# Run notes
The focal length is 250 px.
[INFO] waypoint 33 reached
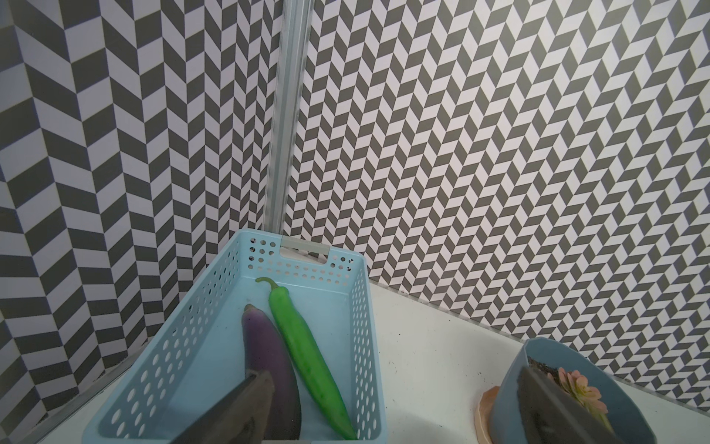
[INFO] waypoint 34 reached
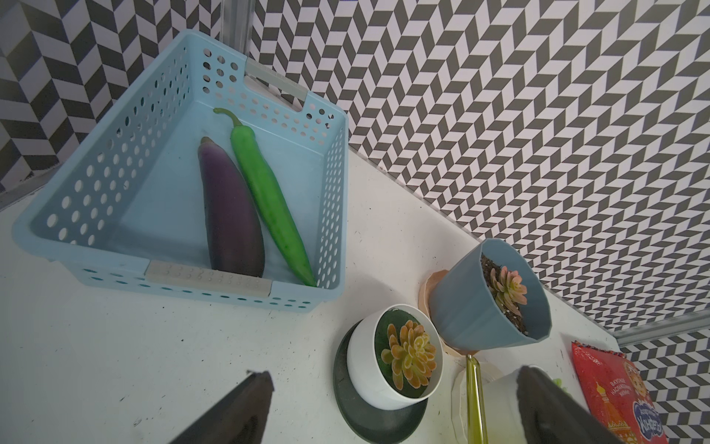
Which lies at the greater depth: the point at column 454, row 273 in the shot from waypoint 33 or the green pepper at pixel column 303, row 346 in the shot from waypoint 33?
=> the point at column 454, row 273 in the shot from waypoint 33
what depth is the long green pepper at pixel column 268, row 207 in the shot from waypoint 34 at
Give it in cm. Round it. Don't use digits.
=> thirty-two centimetres
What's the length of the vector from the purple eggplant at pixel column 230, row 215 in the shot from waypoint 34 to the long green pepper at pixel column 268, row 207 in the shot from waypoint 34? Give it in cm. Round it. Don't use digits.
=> five centimetres
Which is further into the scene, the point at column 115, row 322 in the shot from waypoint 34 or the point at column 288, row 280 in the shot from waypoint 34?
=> the point at column 288, row 280 in the shot from waypoint 34
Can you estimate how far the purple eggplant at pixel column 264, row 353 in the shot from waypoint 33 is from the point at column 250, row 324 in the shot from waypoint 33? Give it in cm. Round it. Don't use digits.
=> five centimetres
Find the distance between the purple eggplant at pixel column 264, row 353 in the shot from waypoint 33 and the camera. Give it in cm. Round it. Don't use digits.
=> thirty centimetres
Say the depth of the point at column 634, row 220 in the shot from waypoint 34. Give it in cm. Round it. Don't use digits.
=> forty-nine centimetres
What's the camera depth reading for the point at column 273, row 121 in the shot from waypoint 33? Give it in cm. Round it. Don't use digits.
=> forty-six centimetres
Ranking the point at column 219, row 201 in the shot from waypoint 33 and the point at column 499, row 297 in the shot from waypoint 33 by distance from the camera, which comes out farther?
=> the point at column 499, row 297 in the shot from waypoint 33
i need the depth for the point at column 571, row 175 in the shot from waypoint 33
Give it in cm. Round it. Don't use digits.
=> forty-three centimetres
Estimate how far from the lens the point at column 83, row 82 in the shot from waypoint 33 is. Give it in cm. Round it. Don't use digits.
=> twenty centimetres
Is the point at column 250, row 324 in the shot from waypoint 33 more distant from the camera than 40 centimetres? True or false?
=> false
